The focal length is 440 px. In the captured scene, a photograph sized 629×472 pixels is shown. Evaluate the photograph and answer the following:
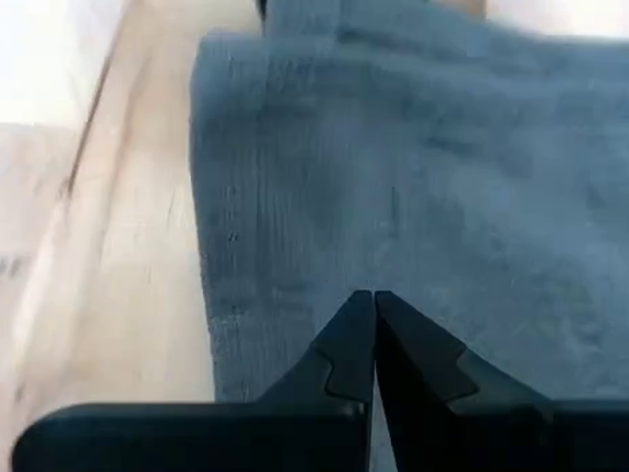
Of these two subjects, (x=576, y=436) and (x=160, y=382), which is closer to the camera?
(x=576, y=436)

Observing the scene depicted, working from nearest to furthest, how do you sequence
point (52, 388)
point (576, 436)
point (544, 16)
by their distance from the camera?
point (576, 436)
point (52, 388)
point (544, 16)

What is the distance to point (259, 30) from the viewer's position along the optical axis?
0.166 meters

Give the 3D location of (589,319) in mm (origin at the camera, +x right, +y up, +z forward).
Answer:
(84, -26, 129)

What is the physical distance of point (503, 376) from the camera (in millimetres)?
64

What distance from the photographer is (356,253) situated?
13.2cm

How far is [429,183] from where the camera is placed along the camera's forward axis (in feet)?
0.462

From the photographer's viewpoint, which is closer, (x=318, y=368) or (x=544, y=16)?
(x=318, y=368)

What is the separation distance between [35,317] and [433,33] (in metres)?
0.160

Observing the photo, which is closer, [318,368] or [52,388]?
[318,368]

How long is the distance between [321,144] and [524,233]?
71 mm

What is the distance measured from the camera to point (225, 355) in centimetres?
12.1

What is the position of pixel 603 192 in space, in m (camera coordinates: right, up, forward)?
(0.099, 0.015, 0.144)

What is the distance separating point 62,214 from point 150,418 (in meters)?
0.126

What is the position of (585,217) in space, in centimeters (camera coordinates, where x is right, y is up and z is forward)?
(9.0, 0.6, 14.1)

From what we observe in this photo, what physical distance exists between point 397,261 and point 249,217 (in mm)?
46

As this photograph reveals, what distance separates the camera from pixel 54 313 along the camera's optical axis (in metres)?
0.131

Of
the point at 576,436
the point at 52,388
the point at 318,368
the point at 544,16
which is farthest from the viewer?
the point at 544,16

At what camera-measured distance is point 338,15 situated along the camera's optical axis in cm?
15.7

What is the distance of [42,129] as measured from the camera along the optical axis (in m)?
0.148

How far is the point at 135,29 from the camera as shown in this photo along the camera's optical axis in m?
0.162

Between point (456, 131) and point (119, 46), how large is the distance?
12.3 cm
